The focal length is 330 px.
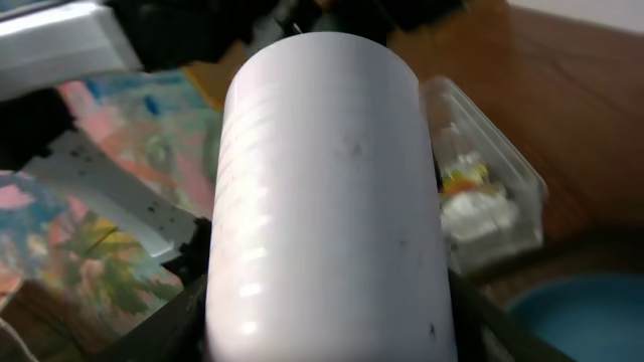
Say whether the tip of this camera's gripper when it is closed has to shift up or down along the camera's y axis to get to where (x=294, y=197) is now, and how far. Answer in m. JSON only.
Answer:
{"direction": "up", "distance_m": 0.031}

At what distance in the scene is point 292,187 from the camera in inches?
2.94

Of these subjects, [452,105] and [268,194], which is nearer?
[268,194]

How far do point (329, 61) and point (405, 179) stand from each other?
0.118ft

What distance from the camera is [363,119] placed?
0.080 m

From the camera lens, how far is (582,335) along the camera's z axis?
287 mm

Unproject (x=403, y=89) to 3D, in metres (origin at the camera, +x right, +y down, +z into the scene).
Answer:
(0.024, -0.025, 0.091)

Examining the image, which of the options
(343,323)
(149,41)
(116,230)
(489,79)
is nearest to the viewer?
(343,323)

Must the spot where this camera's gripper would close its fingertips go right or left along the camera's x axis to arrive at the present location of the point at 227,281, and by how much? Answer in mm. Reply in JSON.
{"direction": "left", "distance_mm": 21}

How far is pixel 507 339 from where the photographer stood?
6.5cm

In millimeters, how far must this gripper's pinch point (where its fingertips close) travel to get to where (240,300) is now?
31

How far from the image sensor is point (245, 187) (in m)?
0.080

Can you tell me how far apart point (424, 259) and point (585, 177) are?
44.4 cm

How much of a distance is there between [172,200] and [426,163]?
45.38 inches

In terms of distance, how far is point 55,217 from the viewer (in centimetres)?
113.7

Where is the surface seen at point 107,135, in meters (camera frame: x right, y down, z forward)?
(-0.630, -0.131, 0.963)

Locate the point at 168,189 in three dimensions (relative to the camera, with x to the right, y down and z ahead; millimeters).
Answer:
(-502, 34, 1085)

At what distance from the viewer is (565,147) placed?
446mm

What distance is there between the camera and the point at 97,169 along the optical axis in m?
0.385

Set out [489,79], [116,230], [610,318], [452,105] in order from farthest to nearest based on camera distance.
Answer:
[116,230] > [489,79] > [452,105] > [610,318]

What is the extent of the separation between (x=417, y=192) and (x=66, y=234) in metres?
1.464

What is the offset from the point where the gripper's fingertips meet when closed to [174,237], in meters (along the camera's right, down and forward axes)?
(-0.193, 0.043, 0.340)

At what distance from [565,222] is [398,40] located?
701 mm

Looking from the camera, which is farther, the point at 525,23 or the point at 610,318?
the point at 525,23

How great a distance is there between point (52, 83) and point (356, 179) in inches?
12.99

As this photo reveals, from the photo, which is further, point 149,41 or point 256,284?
point 149,41

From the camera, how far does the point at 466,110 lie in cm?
49.3
